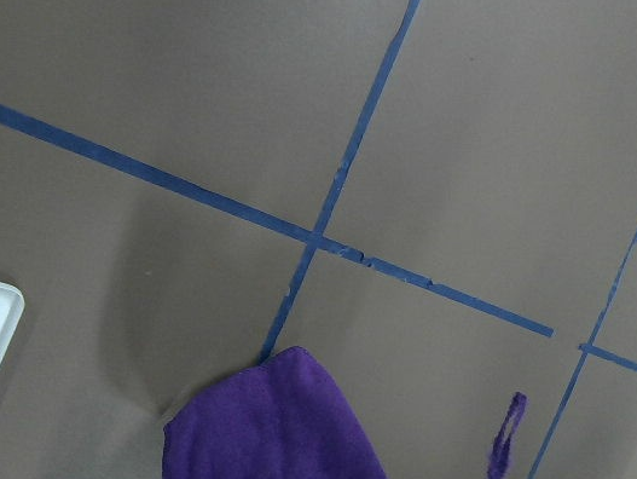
Query: Next, the distance between the point at column 455, row 276 and the point at column 604, row 474. (Unit: inches)
Result: 17.0 inches
Query: Tell me which of the point at column 603, row 339 and the point at column 455, row 276 is more distant from the lens.
Result: the point at column 603, row 339
Query: quick check: the point at column 167, row 234 or the point at column 554, row 421 closer to cam?
Result: the point at column 167, row 234
Query: How far is it from the point at column 554, row 421 over to the point at column 603, row 339? (Unit: inches)
Result: 4.4 inches
Query: How far away does the point at column 604, row 474 sit from the point where this was shot? (Unit: inches)
Result: 28.9 inches
Query: So is the point at column 538, row 373 further from the camera than 50 inches, would you say?
Result: no
Query: Please report the distance between the lens and the point at column 346, row 381. (Unit: inches)
Result: 18.9 inches
